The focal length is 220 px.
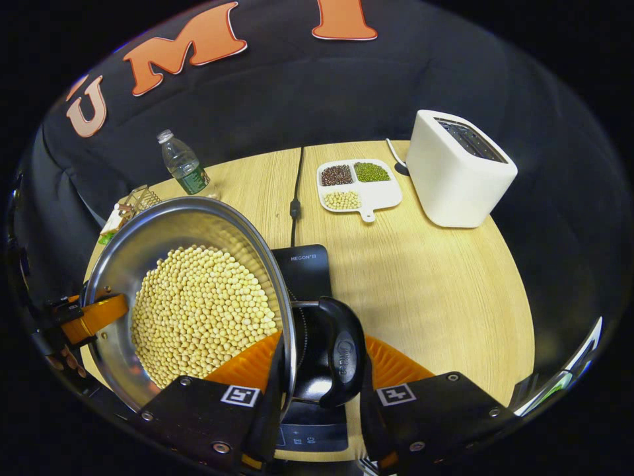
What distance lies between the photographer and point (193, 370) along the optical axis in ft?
0.471

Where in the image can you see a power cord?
[295, 202]

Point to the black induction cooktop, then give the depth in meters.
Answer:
[304, 264], 0.254 meters

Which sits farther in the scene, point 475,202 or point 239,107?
point 239,107

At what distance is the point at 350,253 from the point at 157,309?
0.917 ft

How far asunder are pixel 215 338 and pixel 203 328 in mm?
18

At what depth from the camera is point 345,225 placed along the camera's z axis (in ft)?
1.128

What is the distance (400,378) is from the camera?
7.4 centimetres

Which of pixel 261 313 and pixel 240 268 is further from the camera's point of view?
pixel 240 268

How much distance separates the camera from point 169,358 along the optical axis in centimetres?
15.1

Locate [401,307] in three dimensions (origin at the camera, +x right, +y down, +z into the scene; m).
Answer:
(0.113, 0.104, 0.253)

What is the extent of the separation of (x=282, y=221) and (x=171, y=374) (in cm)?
31.8

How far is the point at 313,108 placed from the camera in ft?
1.462

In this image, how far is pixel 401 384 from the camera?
6.4 cm

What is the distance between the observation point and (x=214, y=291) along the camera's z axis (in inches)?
7.72

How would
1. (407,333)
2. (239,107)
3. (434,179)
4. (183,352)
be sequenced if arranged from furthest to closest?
1. (239,107)
2. (434,179)
3. (407,333)
4. (183,352)

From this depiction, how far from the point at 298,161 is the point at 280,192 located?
4.67 inches

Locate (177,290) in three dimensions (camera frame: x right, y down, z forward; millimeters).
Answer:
(-160, 67, 197)

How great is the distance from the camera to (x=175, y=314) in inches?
7.22
